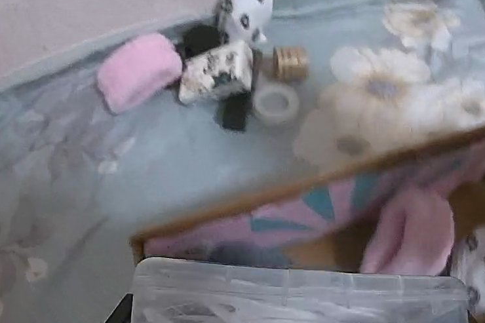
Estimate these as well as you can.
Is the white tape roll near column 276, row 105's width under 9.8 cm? Yes.
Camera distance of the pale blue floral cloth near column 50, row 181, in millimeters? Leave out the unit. 304
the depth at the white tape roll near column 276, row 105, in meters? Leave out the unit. 0.348
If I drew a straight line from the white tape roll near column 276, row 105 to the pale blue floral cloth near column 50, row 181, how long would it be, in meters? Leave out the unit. 0.212
